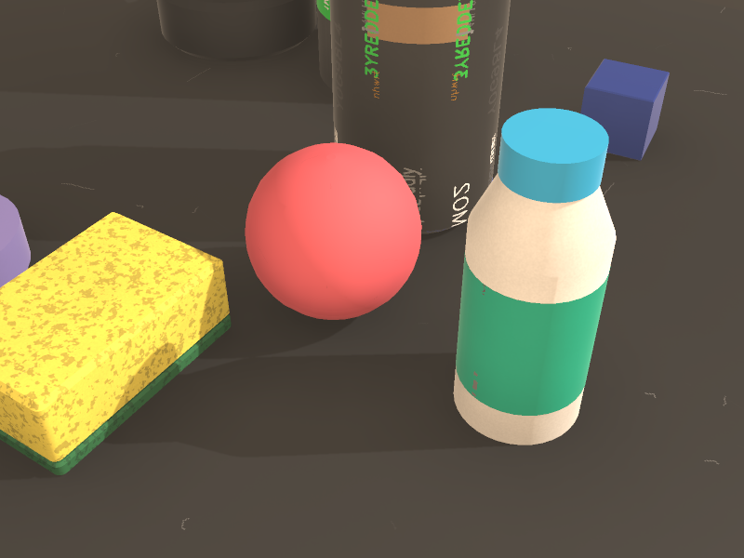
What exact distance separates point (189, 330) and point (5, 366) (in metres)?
0.065

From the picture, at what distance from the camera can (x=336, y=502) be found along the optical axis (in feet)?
0.964

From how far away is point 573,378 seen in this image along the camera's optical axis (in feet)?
0.974

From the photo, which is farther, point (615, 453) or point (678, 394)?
point (678, 394)

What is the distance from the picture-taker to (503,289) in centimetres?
27.2

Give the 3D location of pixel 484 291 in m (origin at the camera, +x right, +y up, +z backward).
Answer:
(0.034, -0.004, -0.278)

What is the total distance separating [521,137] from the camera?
0.258 m

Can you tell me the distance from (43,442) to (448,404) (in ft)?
0.448

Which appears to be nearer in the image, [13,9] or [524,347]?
[524,347]

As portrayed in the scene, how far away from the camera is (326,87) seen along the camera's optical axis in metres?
0.504

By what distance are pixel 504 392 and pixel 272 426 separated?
0.082 metres

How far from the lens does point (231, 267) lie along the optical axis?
0.385 m

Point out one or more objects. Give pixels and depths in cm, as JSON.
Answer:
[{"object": "sponge", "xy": [100, 335], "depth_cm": 30.4}, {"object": "cube", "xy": [626, 105], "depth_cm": 43.3}]

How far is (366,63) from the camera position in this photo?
0.350 meters

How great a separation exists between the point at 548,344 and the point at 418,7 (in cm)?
13.2

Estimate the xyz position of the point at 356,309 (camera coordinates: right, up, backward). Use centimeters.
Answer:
(-0.6, -1.1, -33.5)

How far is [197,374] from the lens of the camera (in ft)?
1.107

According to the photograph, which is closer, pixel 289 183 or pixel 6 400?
pixel 6 400
